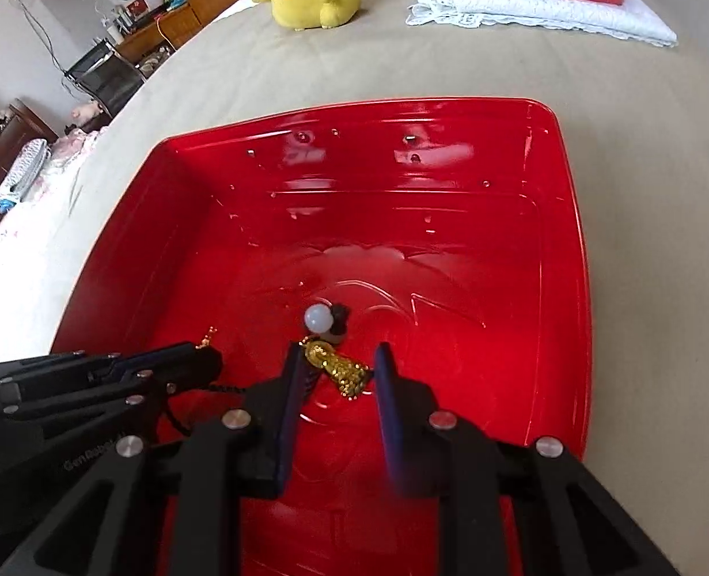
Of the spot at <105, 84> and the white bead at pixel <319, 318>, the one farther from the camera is the spot at <105, 84>.
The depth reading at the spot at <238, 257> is 22.5 cm.
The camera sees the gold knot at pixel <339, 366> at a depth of 11.8 cm.
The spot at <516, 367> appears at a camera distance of 14.8 cm.
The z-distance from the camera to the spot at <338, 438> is 15.7 cm.
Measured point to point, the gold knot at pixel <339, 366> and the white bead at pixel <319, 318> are 2.1 cm apart.
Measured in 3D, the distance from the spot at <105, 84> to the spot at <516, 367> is 258.8 cm.
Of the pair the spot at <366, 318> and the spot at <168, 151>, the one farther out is the spot at <168, 151>.
